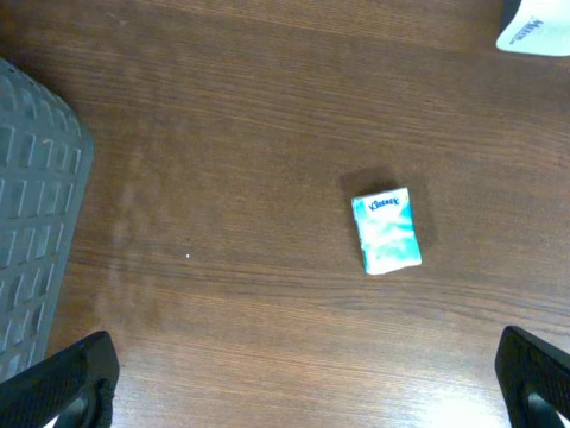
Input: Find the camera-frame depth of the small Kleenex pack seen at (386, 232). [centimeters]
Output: Its depth is about 35.6 centimeters.
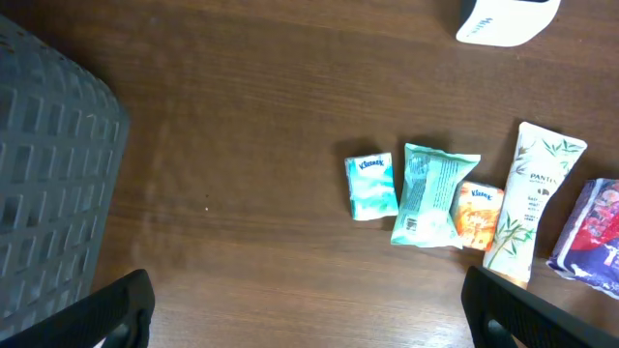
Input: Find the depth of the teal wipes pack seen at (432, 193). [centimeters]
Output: Its depth is about 35.6 centimeters.
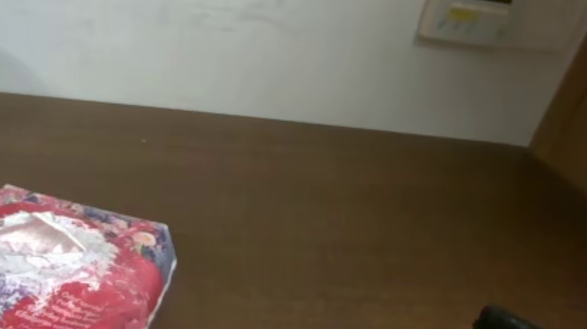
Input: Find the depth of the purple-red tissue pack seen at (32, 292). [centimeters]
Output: Its depth is about 22.4 centimeters.
